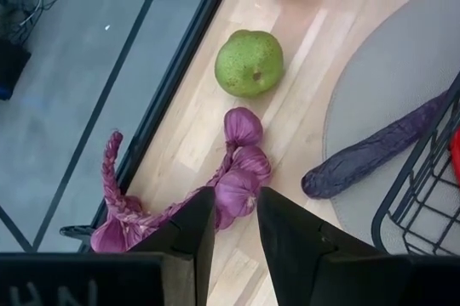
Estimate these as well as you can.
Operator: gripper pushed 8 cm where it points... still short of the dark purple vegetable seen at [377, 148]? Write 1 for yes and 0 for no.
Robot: 1
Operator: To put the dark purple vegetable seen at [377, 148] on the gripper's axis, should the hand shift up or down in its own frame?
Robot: Down
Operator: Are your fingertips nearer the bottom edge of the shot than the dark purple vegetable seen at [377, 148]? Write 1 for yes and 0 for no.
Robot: 1
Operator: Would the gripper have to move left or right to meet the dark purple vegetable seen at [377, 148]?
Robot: Right
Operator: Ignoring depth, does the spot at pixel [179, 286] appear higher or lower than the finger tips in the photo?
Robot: Lower
